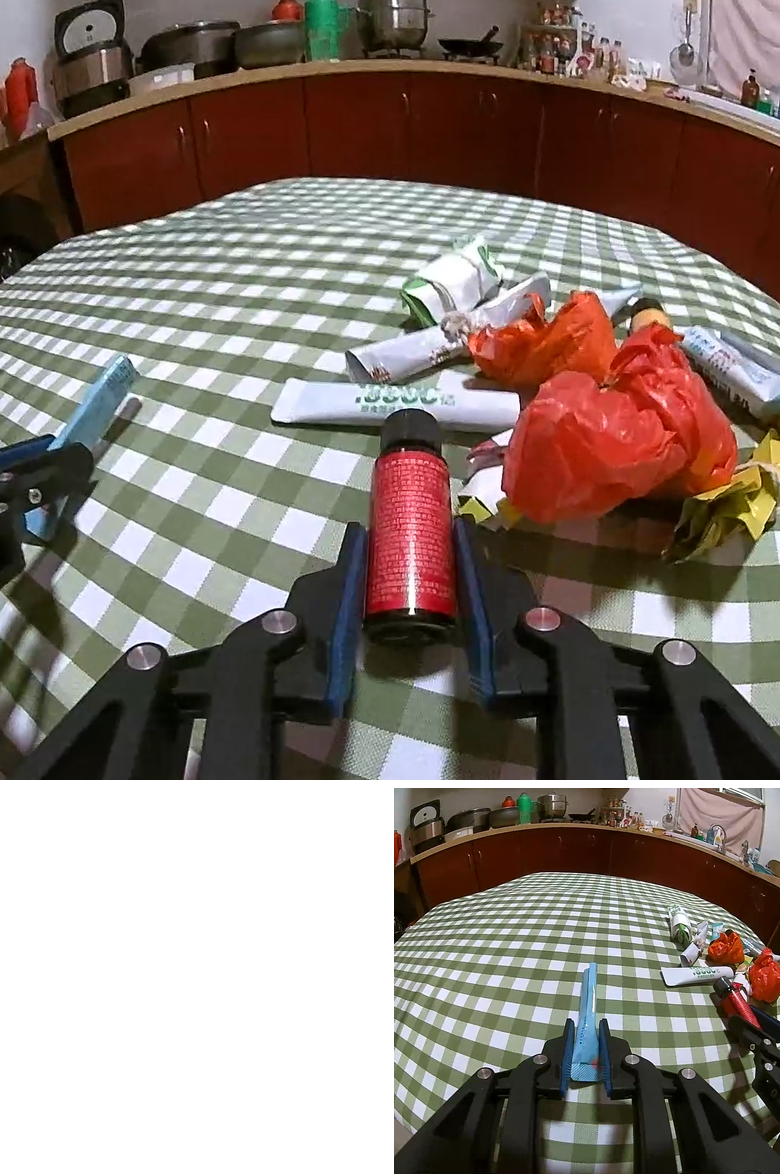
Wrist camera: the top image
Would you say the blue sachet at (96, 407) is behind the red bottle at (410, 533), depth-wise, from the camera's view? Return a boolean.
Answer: true
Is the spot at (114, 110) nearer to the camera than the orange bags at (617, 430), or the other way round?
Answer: The orange bags at (617, 430) is closer.
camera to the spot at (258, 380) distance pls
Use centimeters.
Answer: Close to 20.0 centimeters.
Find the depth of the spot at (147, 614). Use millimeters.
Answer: 114 millimeters, roughly.
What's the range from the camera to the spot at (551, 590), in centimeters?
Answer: It's about 11.6 centimeters away.
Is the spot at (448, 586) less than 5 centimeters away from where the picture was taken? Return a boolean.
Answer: false
